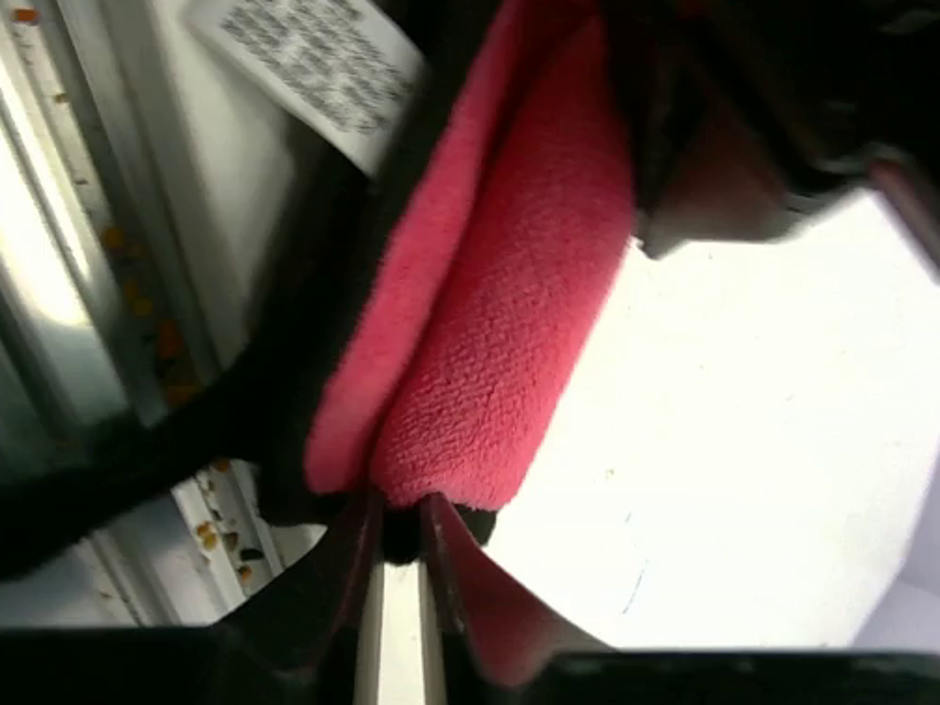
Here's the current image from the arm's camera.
left or right from the gripper to the small white care label at <290, 21>	left
the small white care label at <290, 21> ahead of fingertips along the gripper's pointing direction	1.6in
